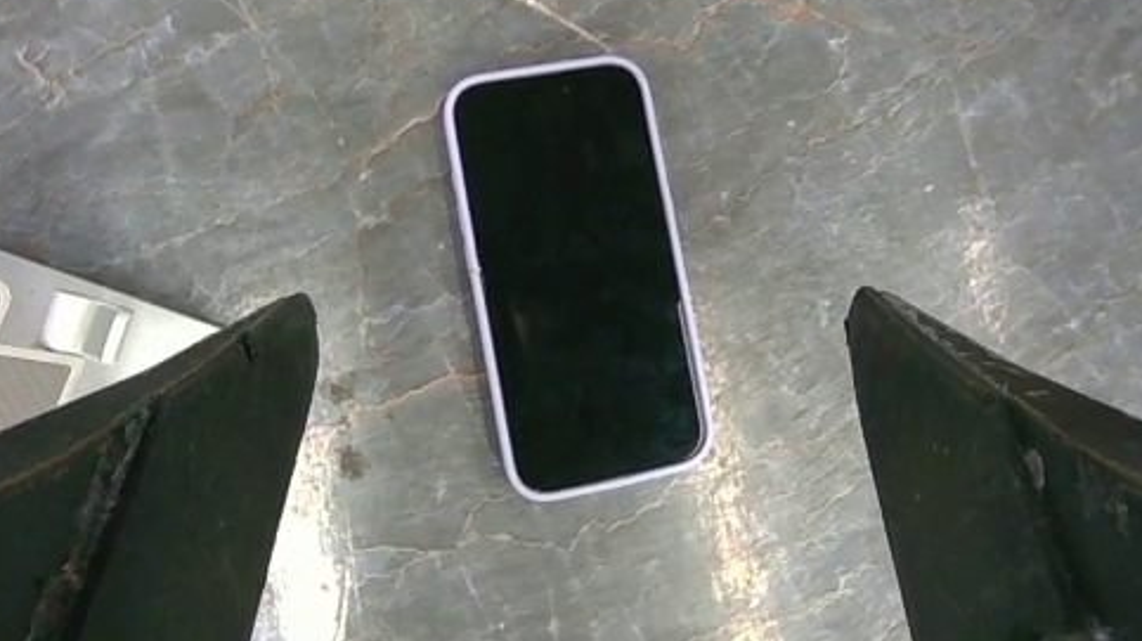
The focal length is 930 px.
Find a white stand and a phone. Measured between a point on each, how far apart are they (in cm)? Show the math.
White stand: at (24, 334), depth ≈ 24.6 cm
Phone: at (573, 273), depth ≈ 32.7 cm
Difference across the image ≈ 14.6 cm
Depth difference = 32.7 - 24.6 = 8.1 cm
Distance = √(difference across the image² + depth difference²) = √(14.6² + 8.1²) = 16.7 cm
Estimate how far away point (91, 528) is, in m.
0.08
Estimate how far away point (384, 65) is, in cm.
33.4
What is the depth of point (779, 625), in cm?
34.0
